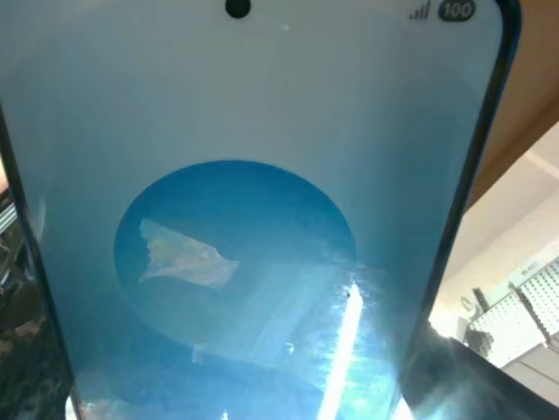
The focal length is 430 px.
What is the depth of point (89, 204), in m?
0.074
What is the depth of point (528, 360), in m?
2.197
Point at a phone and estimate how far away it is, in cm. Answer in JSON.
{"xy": [241, 103], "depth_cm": 6.6}
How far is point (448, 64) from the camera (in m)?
0.062
